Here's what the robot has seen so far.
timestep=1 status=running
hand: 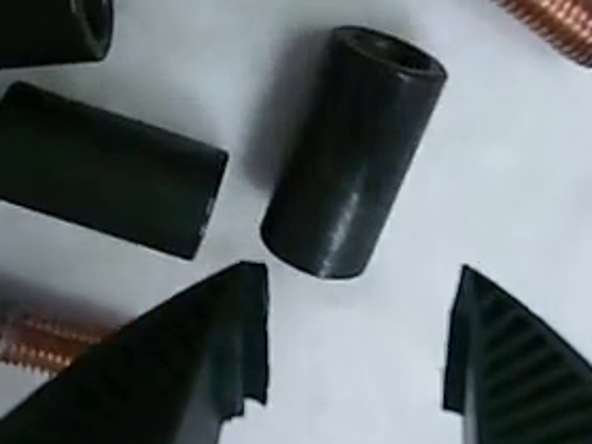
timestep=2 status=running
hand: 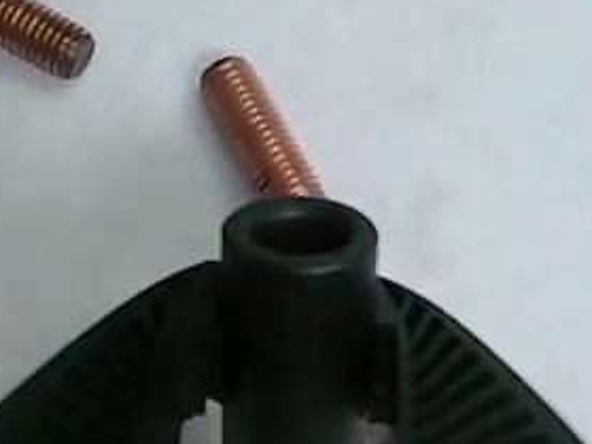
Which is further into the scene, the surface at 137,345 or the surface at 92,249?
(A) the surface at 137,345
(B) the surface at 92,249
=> (B) the surface at 92,249
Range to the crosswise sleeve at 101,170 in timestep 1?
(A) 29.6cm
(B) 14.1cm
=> (B) 14.1cm
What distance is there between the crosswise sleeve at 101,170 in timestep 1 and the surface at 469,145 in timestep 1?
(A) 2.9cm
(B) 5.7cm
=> (B) 5.7cm
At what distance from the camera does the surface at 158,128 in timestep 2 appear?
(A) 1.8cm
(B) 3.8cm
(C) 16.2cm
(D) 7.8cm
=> (C) 16.2cm
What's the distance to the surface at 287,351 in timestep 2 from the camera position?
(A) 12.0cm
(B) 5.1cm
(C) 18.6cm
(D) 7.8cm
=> (A) 12.0cm
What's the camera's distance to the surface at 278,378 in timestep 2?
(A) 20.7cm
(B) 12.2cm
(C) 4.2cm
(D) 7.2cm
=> (B) 12.2cm
